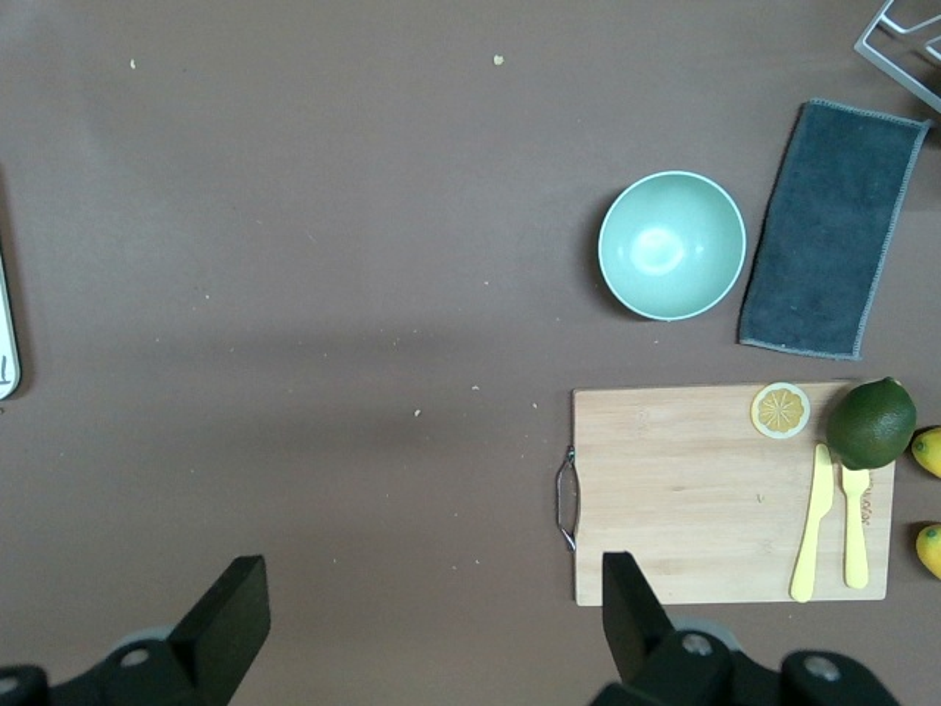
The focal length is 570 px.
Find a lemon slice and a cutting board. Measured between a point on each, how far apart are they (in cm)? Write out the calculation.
Lemon slice: pixel (782, 405), depth ≈ 56.9 cm
Cutting board: pixel (684, 489), depth ≈ 58.8 cm
Difference in the image plane ≈ 12.8 cm
Depth difference = 58.8 − 56.9 = 1.9 cm
Distance = √(difference in the image plane² + depth difference²) = √(12.8² + 1.9²) = 12.9 cm
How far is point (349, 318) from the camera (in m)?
0.582
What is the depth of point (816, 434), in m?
0.576
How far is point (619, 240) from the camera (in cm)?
54.5
